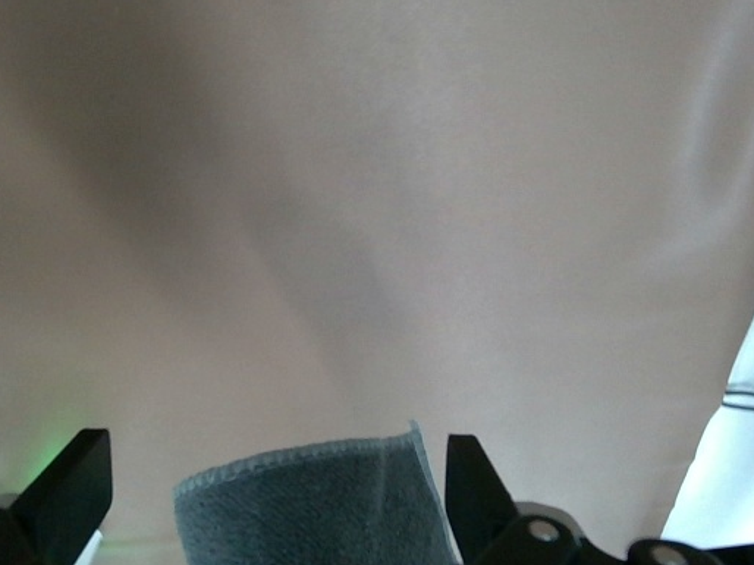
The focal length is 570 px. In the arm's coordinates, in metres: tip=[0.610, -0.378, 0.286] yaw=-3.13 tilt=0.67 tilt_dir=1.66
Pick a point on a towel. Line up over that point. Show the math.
Towel: at (311, 515)
Going straight down, the gripper lands at: (268, 47)
Gap right in the image ≈ 0.009 m
Gap up in the image ≈ -0.019 m
Image right, in the arm's axes = (cos(yaw), sin(yaw)) = (cos(-3.13), sin(-3.13)) = (-1.000, -0.012)
Image up, in the arm's axes = (-sin(yaw), cos(yaw)) = (0.012, -1.000)
Move = gap right * image right + gap up * image up = 0.009 * (-1.000, -0.012) + (-0.019) * (0.012, -1.000) = (-0.009, 0.019) m
New position = tip + move = (0.610, -0.378) + (-0.009, 0.019) = (0.601, -0.359) m
Distance to move = sqrt((-0.009)^2 + 0.019^2) = 0.021 m
Lined up before moving (within 0.02 m)? 0.021 >= 0.02, so no
